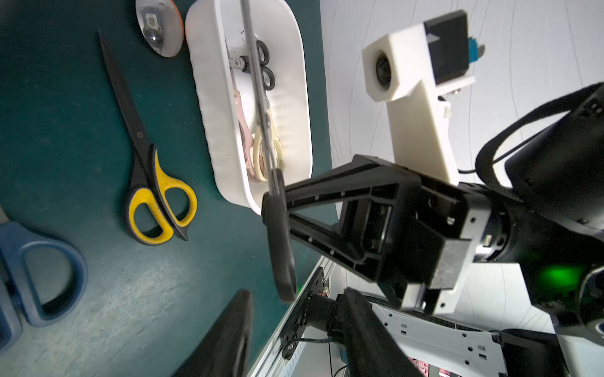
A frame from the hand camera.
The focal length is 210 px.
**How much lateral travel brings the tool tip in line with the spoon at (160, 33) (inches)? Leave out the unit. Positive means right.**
-5

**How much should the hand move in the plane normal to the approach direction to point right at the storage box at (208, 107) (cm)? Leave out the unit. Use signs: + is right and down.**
(-9, -5)

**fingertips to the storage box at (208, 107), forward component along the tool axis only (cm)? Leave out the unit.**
17

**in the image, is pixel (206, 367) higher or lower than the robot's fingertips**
lower

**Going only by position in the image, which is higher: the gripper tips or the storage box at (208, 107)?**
the storage box at (208, 107)

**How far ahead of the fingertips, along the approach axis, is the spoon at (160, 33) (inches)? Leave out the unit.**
7

